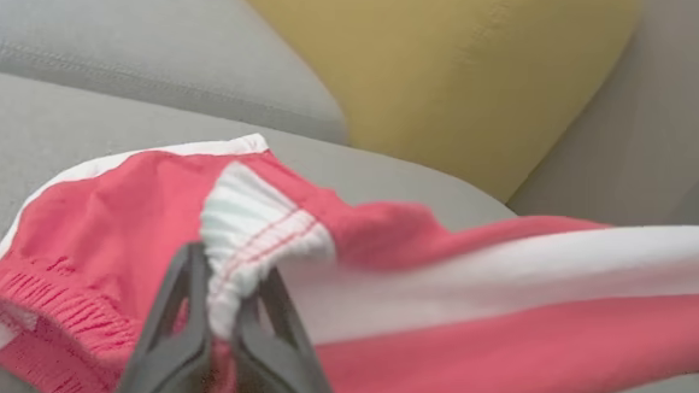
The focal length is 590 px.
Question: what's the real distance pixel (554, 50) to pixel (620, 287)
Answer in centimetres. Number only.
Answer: 73.8

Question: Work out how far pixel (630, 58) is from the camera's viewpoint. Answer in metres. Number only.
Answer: 0.958

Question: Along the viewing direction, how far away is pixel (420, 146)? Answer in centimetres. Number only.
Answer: 86.1

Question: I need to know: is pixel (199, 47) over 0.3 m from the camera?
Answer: yes

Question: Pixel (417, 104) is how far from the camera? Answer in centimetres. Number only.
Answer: 84.1

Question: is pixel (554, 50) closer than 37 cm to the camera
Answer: no

